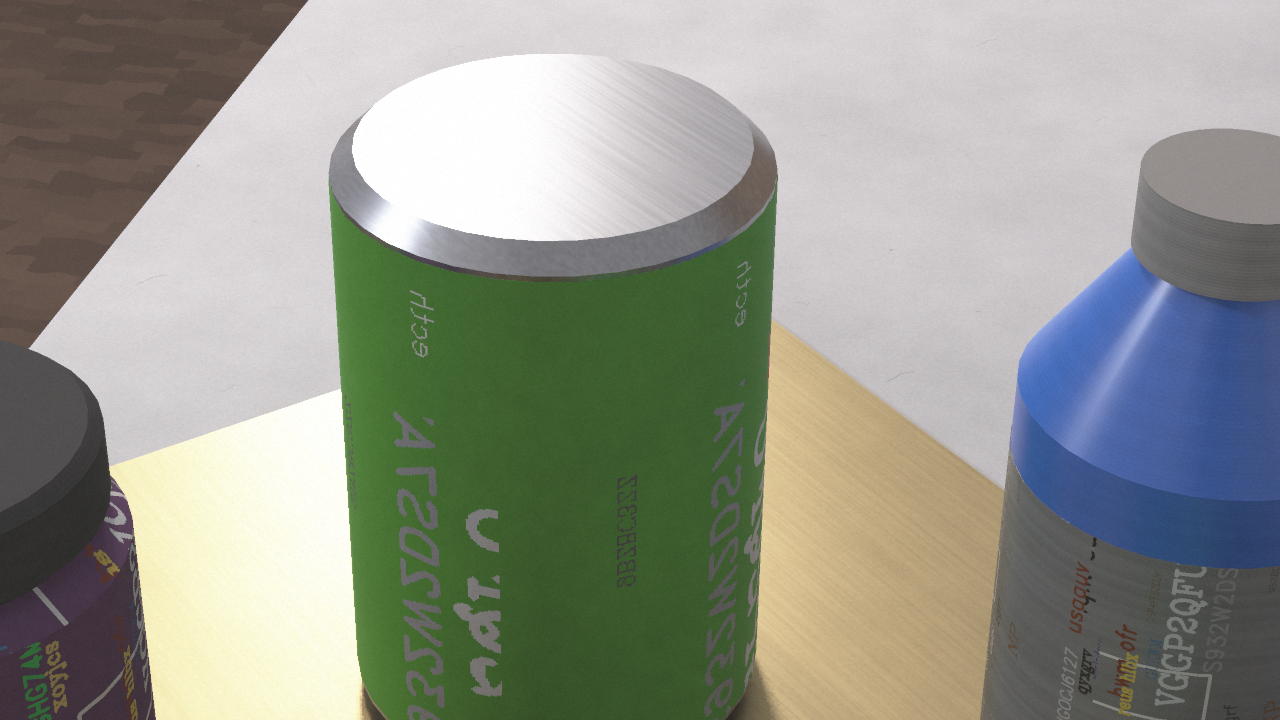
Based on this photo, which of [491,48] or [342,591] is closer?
[342,591]

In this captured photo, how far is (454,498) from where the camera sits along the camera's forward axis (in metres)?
0.42

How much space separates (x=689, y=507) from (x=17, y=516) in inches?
4.76

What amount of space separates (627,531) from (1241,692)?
0.331ft

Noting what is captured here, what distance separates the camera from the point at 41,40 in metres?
2.40

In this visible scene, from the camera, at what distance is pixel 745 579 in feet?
1.49

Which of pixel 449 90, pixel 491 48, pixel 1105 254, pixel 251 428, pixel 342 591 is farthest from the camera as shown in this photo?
pixel 491 48

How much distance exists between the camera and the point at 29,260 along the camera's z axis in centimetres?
206.2

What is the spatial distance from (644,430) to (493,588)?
3.9cm

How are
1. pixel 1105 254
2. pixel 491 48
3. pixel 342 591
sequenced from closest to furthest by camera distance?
1. pixel 342 591
2. pixel 1105 254
3. pixel 491 48

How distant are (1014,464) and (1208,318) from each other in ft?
0.14

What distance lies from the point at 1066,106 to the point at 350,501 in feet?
0.99

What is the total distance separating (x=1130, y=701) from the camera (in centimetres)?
40.3

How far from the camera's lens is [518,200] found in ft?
1.33

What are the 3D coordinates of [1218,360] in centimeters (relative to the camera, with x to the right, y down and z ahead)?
(8.5, 0.0, 38.0)

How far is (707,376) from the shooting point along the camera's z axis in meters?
0.42

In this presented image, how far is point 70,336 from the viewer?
0.58m

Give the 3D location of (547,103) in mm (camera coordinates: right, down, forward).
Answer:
(-16, -43, 435)

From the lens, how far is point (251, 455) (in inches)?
21.21

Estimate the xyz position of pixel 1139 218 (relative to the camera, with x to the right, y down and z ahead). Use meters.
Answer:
(0.075, -0.021, 0.386)

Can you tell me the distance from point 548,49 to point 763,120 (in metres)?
0.07

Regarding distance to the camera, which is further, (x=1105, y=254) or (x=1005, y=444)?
(x=1105, y=254)

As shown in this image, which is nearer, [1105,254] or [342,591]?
[342,591]
